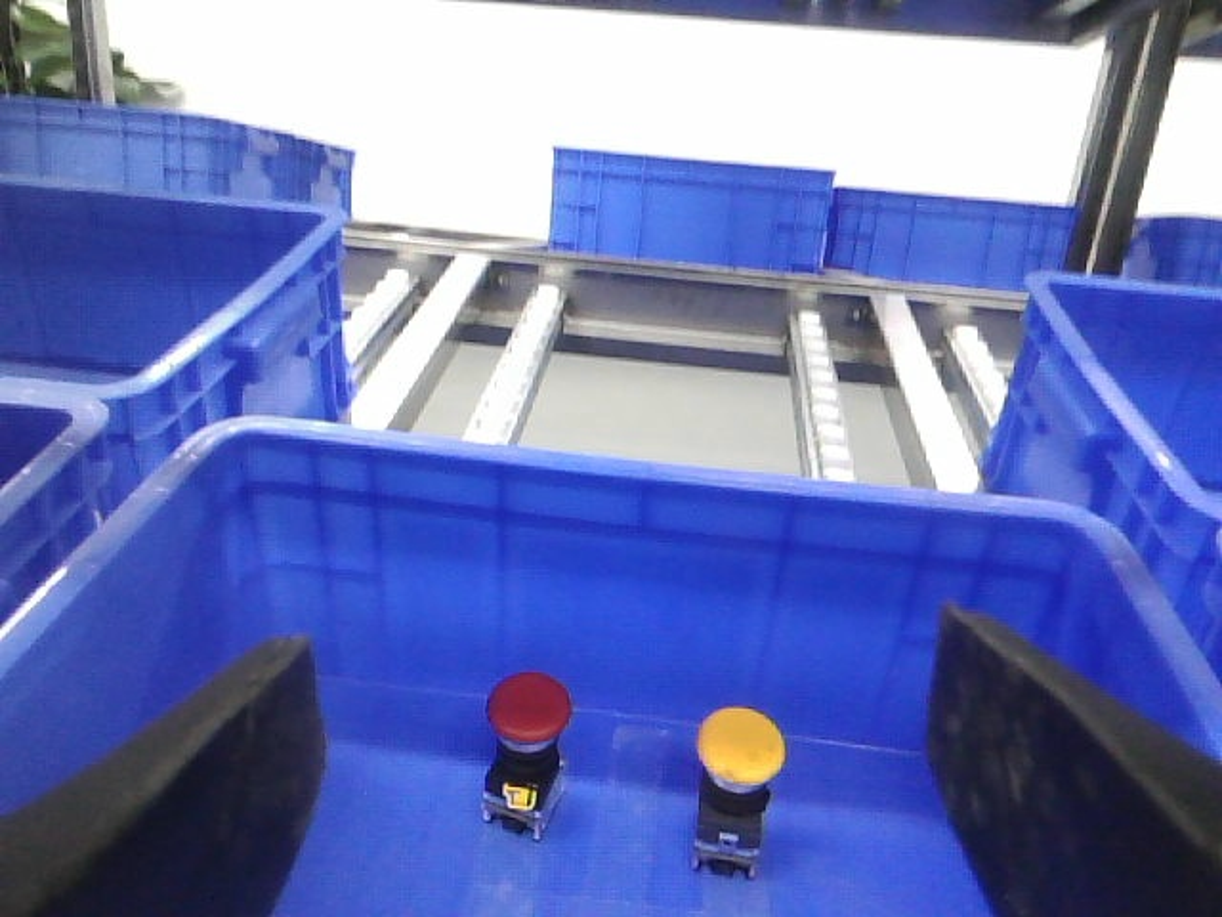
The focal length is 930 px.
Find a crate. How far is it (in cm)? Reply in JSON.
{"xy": [732, 214], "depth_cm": 134.6}
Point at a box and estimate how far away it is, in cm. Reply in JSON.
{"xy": [231, 329], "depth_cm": 55.1}
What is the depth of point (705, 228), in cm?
135.4
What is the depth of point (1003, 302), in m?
1.016
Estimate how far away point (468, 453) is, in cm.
44.2
